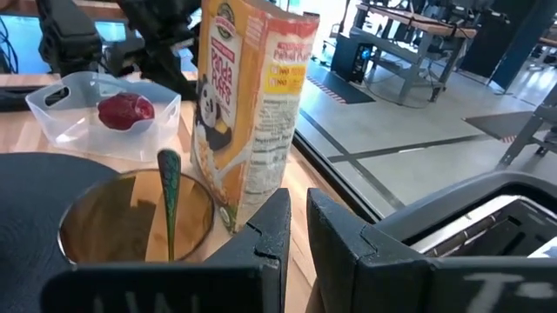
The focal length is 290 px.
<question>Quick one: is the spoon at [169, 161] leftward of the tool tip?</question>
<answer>Yes.</answer>
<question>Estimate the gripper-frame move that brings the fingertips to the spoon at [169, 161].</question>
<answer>Left: 8.7 cm; down: 2.0 cm; forward: 9.3 cm.</answer>
